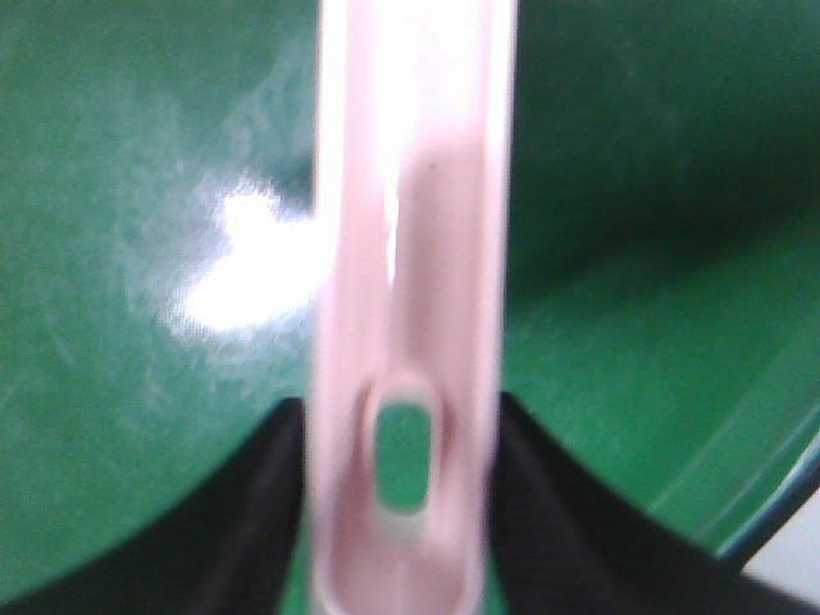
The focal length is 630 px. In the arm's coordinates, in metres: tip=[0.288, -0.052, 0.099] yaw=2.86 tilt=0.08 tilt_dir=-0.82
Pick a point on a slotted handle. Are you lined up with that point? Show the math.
Slotted handle: at (410, 319)
Going straight down, the gripper lands at: (395, 437)
Offset right in the image: about 0.002 m
Offset up in the image: about 0.020 m
Image right, in the arm's axes = (cos(yaw), sin(yaw)) = (cos(2.86), sin(2.86)) = (-0.961, 0.278)
Image up, in the arm's axes = (-sin(yaw), cos(yaw)) = (-0.278, -0.961)
Move = offset right * image right + offset up * image up = 0.002 * (-0.961, 0.278) + 0.020 * (-0.278, -0.961) = (-0.007, -0.019) m
Target = tip + move = (0.288, -0.052) + (-0.007, -0.019) = (0.281, -0.071) m
Distance to move = sqrt((-0.007)^2 + (-0.019)^2) = 0.02025 m
Lined up (within 0.02 m)? 0.02025 >= 0.02, so no
